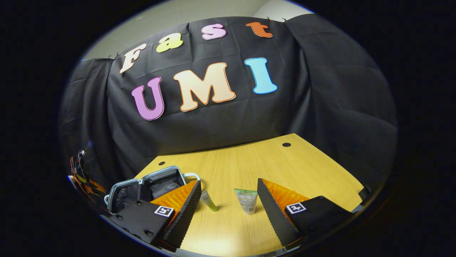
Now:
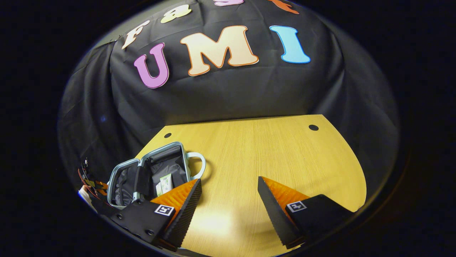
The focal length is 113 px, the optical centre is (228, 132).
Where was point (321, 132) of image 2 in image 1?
[293, 147]
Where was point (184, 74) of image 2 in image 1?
[176, 109]
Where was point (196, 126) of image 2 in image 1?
[187, 155]
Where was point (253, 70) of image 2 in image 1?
[232, 104]
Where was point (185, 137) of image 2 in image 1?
[178, 164]
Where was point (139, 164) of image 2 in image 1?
[140, 182]
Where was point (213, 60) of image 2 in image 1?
[200, 97]
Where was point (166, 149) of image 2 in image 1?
[164, 172]
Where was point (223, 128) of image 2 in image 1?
[210, 155]
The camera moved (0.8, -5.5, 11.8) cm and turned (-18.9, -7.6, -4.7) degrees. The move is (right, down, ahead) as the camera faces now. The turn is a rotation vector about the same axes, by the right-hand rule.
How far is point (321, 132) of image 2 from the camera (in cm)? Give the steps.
Match in image 1: (293, 147)
Lens distortion: too large to triangulate
Depth ≈ 43.6 cm
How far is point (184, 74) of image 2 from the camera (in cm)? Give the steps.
Match in image 1: (176, 109)
Lens distortion: too large to triangulate
Depth ≈ 52.4 cm
